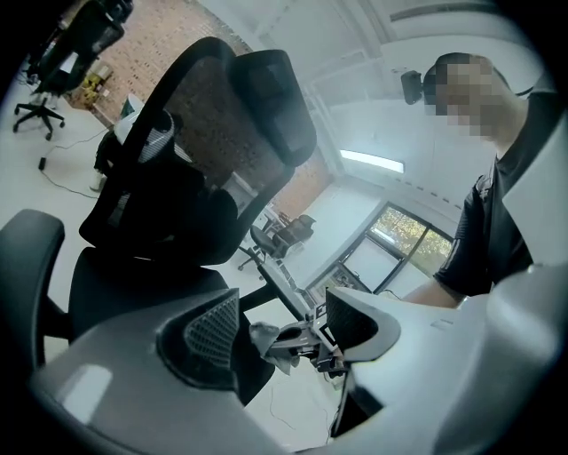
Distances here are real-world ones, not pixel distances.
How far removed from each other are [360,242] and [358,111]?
2308 mm

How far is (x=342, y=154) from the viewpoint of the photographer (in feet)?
7.319

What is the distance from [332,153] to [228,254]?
3.122m

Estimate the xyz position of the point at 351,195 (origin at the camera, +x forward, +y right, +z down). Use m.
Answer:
(2.738, 1.457, -0.679)

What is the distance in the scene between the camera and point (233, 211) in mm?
418

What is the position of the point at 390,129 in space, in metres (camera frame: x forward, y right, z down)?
(1.408, 1.545, -1.420)

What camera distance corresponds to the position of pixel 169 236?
310 mm

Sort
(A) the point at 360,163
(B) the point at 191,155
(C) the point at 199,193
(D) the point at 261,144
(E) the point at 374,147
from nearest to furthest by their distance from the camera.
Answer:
1. (B) the point at 191,155
2. (C) the point at 199,193
3. (D) the point at 261,144
4. (E) the point at 374,147
5. (A) the point at 360,163

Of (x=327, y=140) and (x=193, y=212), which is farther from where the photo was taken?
(x=327, y=140)

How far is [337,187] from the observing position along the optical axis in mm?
3057

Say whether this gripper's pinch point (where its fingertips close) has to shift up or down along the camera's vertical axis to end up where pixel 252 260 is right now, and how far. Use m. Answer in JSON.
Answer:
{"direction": "down", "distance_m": 0.500}

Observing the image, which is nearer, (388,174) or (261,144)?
(261,144)

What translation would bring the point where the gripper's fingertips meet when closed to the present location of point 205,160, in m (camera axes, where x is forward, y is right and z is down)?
(0.172, -0.202, -0.214)

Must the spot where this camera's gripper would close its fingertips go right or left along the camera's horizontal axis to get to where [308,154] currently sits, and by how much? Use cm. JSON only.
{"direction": "right", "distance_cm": 7.0}

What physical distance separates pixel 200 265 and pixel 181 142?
1.371 feet

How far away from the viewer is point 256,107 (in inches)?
11.05

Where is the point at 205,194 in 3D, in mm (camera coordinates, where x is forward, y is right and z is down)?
(317, -208, -83)

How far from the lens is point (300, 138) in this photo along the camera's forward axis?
1.235ft

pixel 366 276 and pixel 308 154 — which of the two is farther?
pixel 366 276

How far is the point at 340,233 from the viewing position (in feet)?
8.163

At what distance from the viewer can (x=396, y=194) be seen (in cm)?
216.3

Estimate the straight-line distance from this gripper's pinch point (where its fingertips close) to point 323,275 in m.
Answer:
2.689

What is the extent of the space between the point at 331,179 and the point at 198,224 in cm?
343.7

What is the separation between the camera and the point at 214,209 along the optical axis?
1.176ft

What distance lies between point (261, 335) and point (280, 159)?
0.489 metres

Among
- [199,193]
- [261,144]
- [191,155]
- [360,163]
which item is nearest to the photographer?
[191,155]

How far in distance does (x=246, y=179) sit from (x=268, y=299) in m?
0.399
